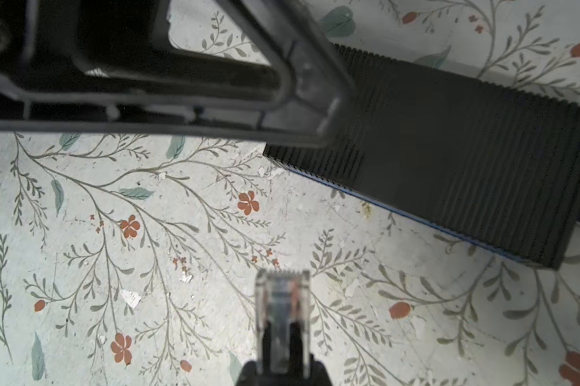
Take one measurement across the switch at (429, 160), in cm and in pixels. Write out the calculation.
Actual size ~ 6.7 cm
Opposite edges: (412, 218), (456, 74)
Apparent size = sqrt((456 - 412)**2 + (218 - 74)**2) = 151 px
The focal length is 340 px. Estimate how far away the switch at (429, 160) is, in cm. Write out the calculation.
Depth = focal length * actual size / apparent size = 340 * 6.7 / 151 = 15.1 cm
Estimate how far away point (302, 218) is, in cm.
19.9
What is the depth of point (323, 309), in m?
0.188
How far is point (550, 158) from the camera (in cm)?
14.4
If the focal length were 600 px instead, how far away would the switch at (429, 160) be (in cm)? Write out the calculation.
Depth = focal length * actual size / apparent size = 600 * 6.7 / 151 = 26.6 cm
